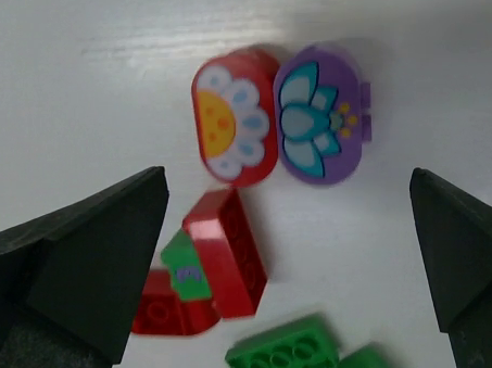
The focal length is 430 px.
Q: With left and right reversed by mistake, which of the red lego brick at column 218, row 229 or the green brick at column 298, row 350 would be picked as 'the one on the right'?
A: the red lego brick
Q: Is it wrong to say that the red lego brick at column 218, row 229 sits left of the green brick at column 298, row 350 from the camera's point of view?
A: no
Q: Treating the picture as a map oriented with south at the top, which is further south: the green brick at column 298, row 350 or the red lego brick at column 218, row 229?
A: the red lego brick
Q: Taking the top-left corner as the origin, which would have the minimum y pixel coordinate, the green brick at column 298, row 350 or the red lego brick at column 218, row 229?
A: the red lego brick
